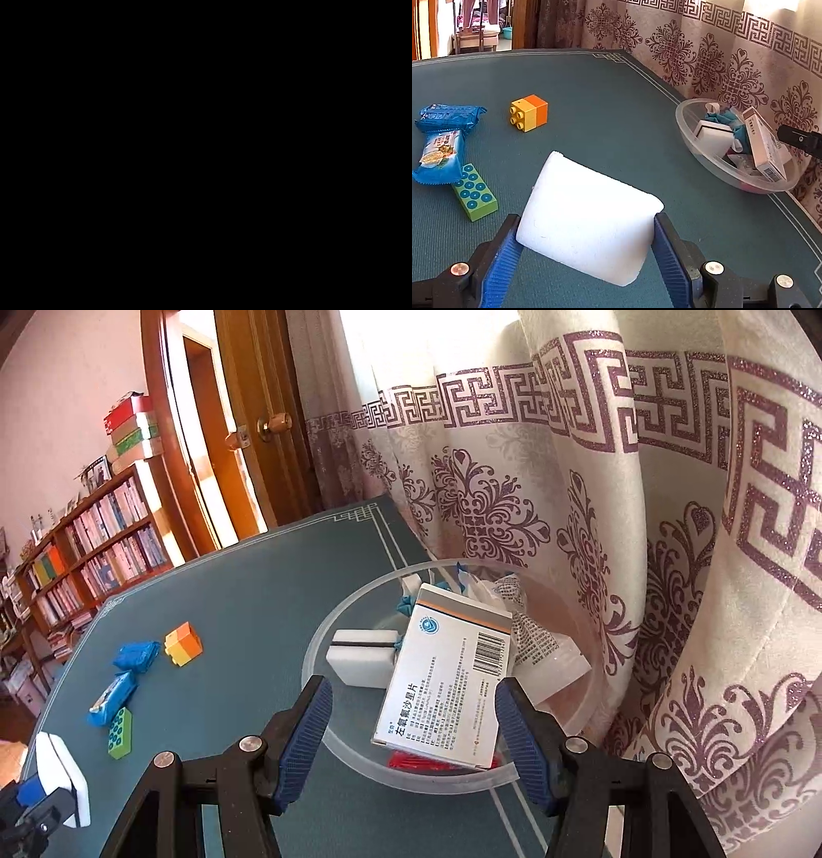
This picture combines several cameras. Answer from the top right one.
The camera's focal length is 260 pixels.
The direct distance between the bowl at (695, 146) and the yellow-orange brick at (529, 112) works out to 0.212 metres.
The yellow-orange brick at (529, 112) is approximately 0.054 metres in width.
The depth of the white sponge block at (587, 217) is 0.104 metres.
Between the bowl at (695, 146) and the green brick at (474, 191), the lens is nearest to the green brick.
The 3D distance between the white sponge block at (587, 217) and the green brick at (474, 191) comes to 0.153 metres.
